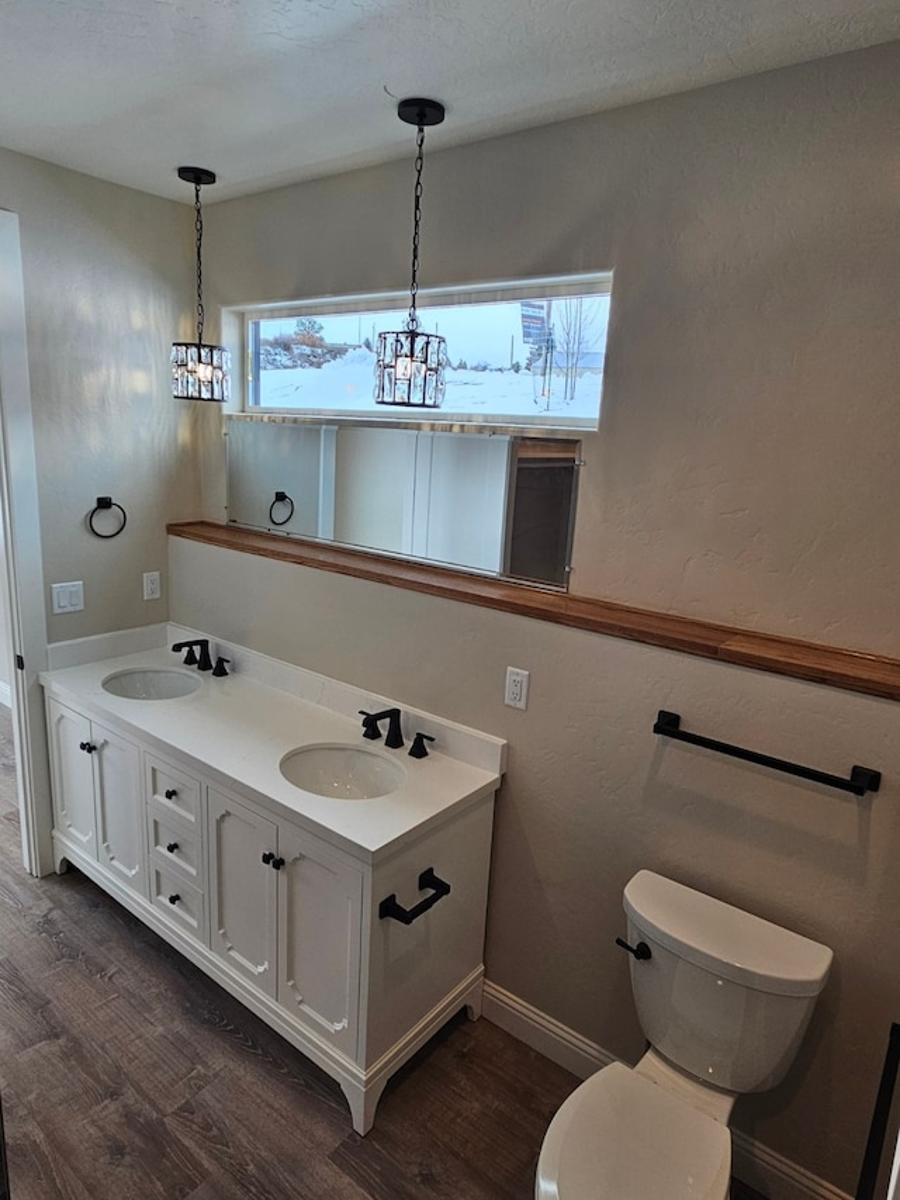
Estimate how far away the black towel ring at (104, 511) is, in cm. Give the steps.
Opposite edges: (106, 496), (106, 540)
Real size ~ 16.4 cm
Apparent size = 540 - 496 = 44 px
Focal length ~ 700 px
Distance = focal length * real size / apparent size = 700 * 16.4 / 44 = 260.9 cm
